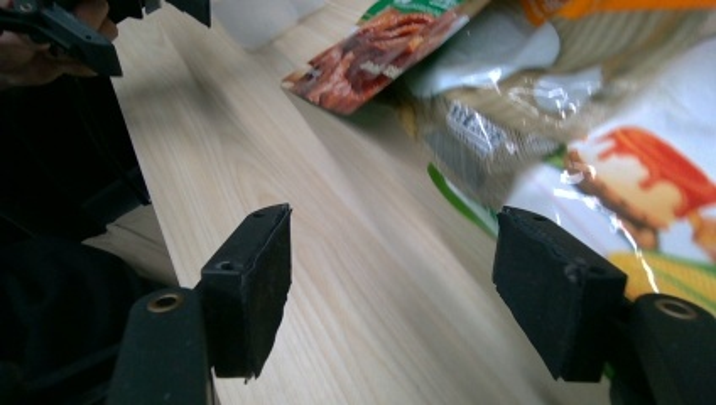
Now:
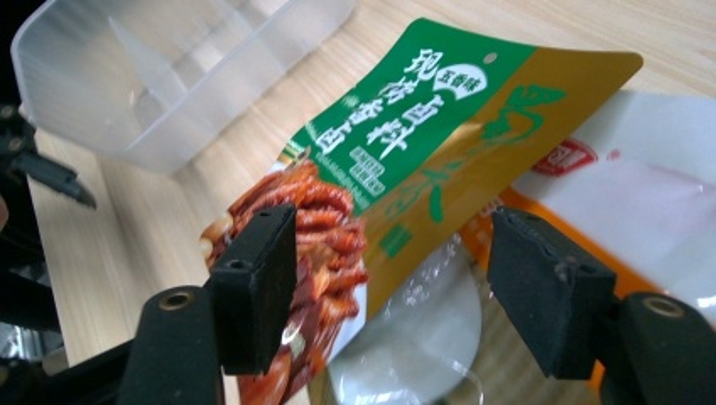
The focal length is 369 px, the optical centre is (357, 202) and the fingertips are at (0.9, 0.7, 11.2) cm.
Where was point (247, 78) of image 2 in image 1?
out of view
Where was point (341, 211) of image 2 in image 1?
[423, 23]
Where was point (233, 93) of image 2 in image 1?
out of view
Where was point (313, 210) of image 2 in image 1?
[397, 28]
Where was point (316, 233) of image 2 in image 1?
[401, 37]
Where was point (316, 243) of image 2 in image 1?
[401, 41]
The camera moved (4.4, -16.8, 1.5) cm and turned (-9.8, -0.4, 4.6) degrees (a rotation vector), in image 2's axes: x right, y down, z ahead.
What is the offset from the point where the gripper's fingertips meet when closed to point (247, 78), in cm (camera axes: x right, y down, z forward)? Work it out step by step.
In image 1: out of view, so can't triangulate
Depth by eye ≈ 27.0 cm
Right of the camera = (x − centre x) × depth ÷ focal length = (247 − 357) × 27.0 ÷ 369 = -8.0 cm
Down from the camera = (y − centre y) × depth ÷ focal length = (78 − 202) × 27.0 ÷ 369 = -9.1 cm
Offset = (right, down, depth) − fingertips = (-8.0, -9.1, 27.0) − (0.9, 0.7, 11.2) = (-8.9, -9.8, 15.8) cm
Would the fingertips close on that exact spot? no
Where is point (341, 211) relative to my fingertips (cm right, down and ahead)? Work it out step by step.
In image 1: (423, 23)
Lens distortion: small
With the camera's turn undone = (423, 23) rotated by (9.8, 0.4, -4.6) degrees = (414, -69)
Shift in y = -69 − 211 = -280 px
Pixels from centre = -69 − 202 = -271 px
Depth = (focal length × move down − pixels from centre × move ahead) ÷ shift = (369 × (-16.8) − (-271) × 1.5) ÷ (-280) = (-6199.2 − (-406.5)) ÷ (-280) = -5792.7 ÷ (-280) = 20.7 cm
Right of the camera = (x − centre x) × depth ÷ focal length = (341 − 357) × 20.7 ÷ 369 = -0.9 cm
Down from the camera = (y − centre y) × depth ÷ focal length = (211 − 202) × 20.7 ÷ 369 = 0.5 cm
Offset = (right, down, depth) − fingertips = (-0.9, 0.5, 20.7) − (0.9, 0.7, 11.2) = (-1.8, -0.2, 9.5) cm
Would the fingertips close on that exact spot? no
